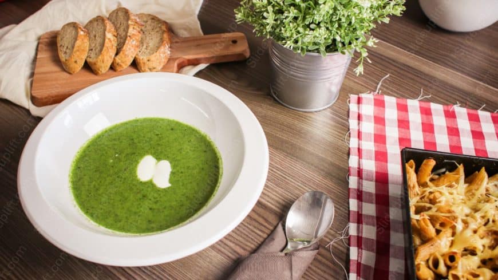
distance camera to the metal spoon at 308,220: 58.9 cm
more remote of the wooden cutting board at 180,56 and the galvanized metal pot at 306,78: the wooden cutting board
line length the galvanized metal pot at 306,78 to the sliced bread at 125,36: 27.5 cm
measured depth of the green soup at 123,184: 60.3 cm
